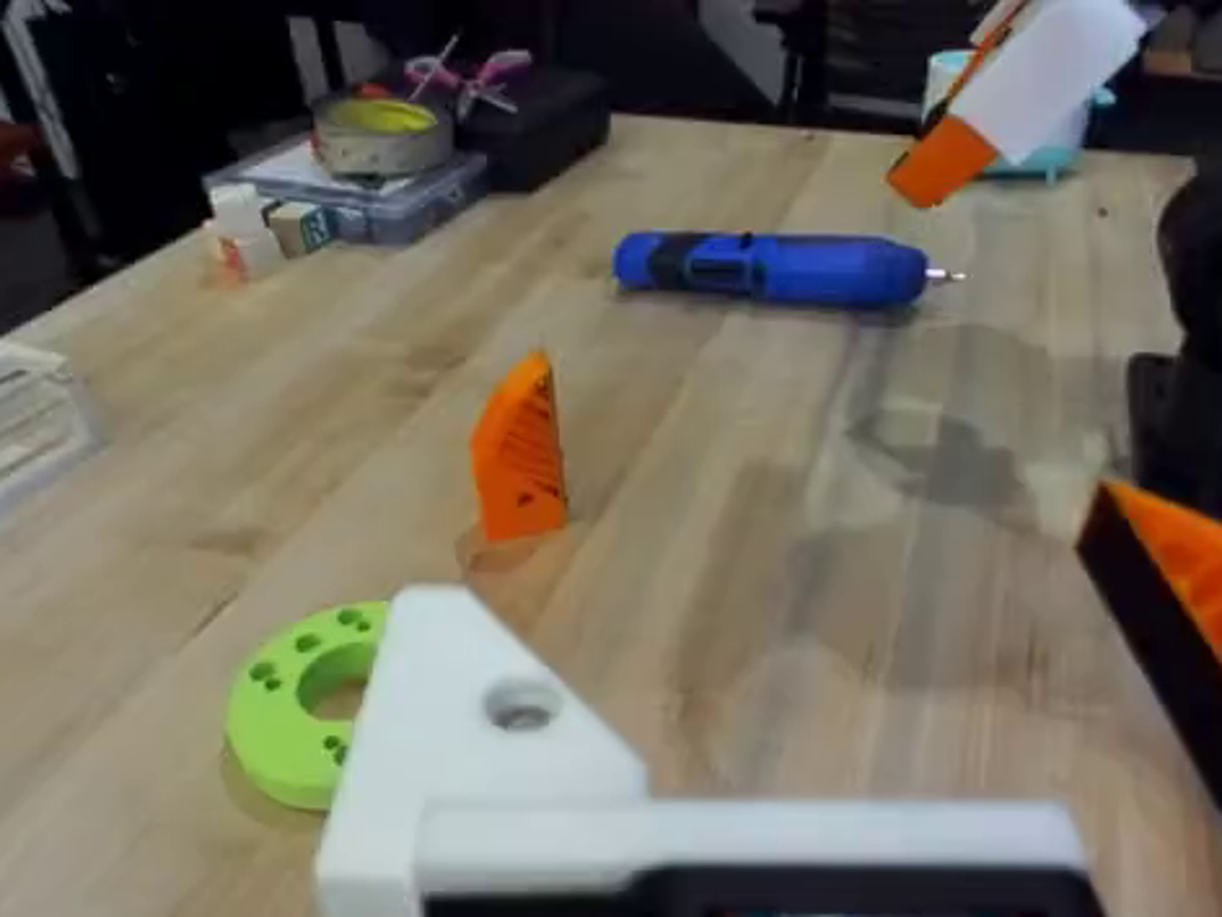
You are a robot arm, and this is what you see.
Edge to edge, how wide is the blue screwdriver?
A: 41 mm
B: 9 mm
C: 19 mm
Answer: A: 41 mm
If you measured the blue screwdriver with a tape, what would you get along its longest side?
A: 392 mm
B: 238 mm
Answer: B: 238 mm
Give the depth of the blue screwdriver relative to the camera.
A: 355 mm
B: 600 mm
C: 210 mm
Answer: B: 600 mm
